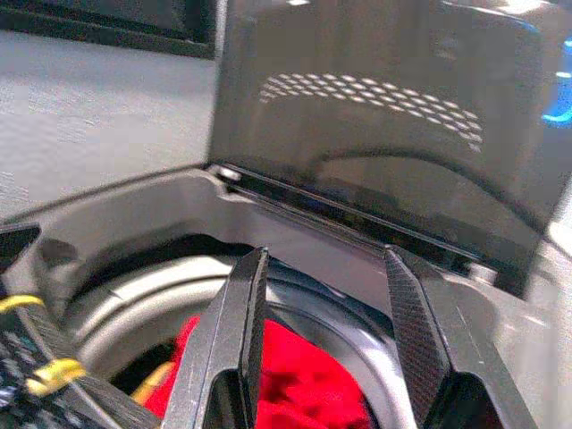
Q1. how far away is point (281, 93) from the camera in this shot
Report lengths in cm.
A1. 46.0 cm.

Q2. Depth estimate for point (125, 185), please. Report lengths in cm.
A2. 45.6 cm.

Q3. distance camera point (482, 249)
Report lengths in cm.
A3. 34.1 cm.

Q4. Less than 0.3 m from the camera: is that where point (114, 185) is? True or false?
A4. False.

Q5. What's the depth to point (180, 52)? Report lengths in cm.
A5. 60.5 cm.

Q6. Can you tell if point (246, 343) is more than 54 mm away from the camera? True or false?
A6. True.

